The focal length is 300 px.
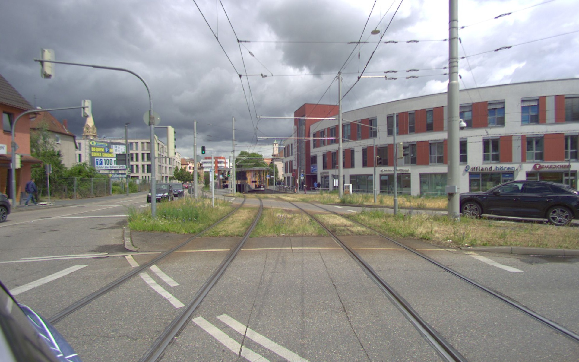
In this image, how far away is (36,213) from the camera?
17.6 m

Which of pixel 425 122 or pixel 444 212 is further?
pixel 425 122

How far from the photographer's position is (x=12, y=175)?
67.6 ft

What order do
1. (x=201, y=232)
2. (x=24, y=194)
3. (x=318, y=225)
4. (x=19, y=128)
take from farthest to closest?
(x=19, y=128)
(x=24, y=194)
(x=318, y=225)
(x=201, y=232)

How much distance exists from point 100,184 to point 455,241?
35.0 meters

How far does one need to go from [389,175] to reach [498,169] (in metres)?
12.0

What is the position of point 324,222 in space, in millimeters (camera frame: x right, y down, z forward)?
(1699, 1780, 12906)

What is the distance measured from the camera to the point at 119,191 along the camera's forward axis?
133 feet

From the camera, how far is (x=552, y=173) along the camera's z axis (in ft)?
105

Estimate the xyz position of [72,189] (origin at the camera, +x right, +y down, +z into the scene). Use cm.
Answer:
(-1947, 85, 2754)

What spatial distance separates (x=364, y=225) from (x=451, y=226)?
3.15 m

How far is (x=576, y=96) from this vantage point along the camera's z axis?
104 feet

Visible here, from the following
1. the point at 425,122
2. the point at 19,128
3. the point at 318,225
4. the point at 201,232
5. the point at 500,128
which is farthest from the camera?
the point at 425,122

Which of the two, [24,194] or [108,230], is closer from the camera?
[108,230]

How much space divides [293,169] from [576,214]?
172ft

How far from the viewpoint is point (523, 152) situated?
32.9m

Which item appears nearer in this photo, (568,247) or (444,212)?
(568,247)

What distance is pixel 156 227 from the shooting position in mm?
9110

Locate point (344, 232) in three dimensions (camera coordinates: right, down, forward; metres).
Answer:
(2.10, 1.80, 10.63)

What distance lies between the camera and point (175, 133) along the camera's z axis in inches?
452

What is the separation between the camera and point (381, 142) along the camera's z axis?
137 feet

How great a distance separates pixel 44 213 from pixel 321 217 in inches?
657

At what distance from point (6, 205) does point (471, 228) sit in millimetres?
17722
